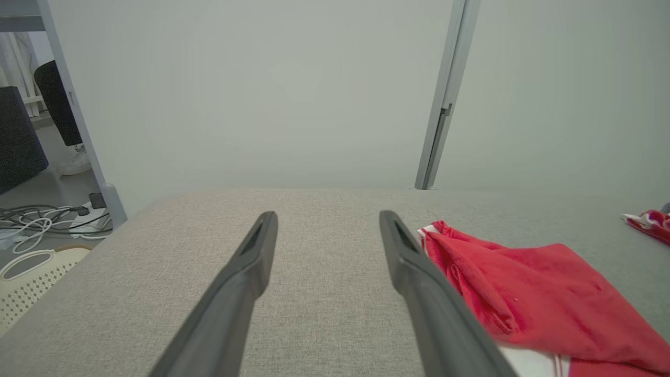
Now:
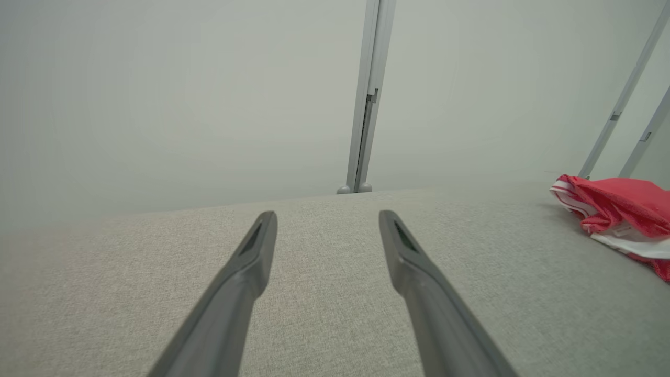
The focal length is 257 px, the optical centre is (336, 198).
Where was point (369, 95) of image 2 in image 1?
[443, 109]
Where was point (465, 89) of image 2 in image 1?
[539, 103]
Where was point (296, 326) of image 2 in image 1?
[382, 253]
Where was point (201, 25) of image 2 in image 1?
[316, 53]
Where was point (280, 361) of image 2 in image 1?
[373, 266]
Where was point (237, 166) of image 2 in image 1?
[327, 161]
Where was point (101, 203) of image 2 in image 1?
[228, 181]
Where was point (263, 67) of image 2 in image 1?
[356, 84]
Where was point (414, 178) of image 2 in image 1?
[481, 185]
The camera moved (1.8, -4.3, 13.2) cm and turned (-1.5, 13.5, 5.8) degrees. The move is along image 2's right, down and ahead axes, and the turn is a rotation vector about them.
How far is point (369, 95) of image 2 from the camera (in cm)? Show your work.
Same point in image 1: (443, 109)
Lens distortion: small
With the camera's turn undone = (443, 109) rotated by (1.5, -13.5, -5.8) degrees = (369, 100)
Shift in y = 100 − 95 = 5 px, too small to triangulate
Estimated depth ≈ 66.4 cm
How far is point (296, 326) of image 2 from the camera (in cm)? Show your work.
Same point in image 1: (382, 253)
Lens distortion: small
With the camera's turn undone = (382, 253) rotated by (1.5, -13.5, -5.8) degrees = (326, 243)
Shift in y = 243 − 326 = -83 px
Pixels from centre = 243 − 198 = 45 px
Depth = (focal length × move down − pixels from centre × move ahead) ÷ shift = (257 × (-4.3) − 45 × 13.2) ÷ (-83) = (-1105.1 − 594) ÷ (-83) = -1699.1 ÷ (-83) = 20.5 cm
